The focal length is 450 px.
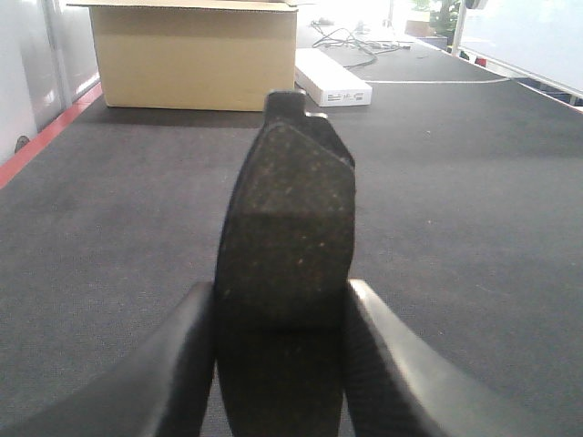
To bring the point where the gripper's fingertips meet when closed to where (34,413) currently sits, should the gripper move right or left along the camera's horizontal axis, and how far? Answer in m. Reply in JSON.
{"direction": "left", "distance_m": 0.197}

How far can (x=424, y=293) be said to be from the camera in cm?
50.2

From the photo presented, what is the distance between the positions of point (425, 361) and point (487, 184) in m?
0.755

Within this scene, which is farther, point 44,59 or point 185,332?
point 44,59

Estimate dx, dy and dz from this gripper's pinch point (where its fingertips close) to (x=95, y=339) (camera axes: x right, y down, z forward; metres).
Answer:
(-0.178, 0.104, 0.311)

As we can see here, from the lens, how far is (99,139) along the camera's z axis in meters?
0.895

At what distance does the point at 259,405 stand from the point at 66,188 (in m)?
0.666

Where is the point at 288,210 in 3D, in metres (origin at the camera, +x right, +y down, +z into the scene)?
(0.002, 0.003, 0.112)

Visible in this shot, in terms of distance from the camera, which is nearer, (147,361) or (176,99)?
(147,361)

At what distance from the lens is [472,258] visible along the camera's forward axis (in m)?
0.566

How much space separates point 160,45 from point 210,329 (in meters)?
1.011

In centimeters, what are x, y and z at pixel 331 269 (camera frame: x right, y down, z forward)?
(1.3, 1.8, 11.5)

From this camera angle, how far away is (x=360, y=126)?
1.023 meters

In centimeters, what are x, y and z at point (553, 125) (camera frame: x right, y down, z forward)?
(64.0, -17.4, 106.6)

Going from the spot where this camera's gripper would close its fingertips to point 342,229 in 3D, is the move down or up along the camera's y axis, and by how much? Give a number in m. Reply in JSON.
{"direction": "up", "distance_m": 0.022}

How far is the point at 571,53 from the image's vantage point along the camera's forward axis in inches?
49.52

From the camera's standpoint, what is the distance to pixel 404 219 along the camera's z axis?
2.122 feet

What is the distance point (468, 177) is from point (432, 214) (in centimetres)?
17.4

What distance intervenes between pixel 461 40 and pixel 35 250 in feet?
6.126

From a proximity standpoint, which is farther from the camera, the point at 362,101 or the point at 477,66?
the point at 477,66

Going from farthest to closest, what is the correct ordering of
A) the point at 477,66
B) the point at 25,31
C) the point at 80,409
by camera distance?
the point at 477,66
the point at 25,31
the point at 80,409

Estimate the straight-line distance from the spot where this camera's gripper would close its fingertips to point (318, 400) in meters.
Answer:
0.031

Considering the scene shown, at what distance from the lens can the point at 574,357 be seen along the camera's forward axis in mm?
425

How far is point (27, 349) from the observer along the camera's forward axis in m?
0.417

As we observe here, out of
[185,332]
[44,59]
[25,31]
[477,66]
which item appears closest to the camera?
[185,332]

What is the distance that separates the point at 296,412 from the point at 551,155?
0.941 m

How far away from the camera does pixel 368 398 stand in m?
0.097
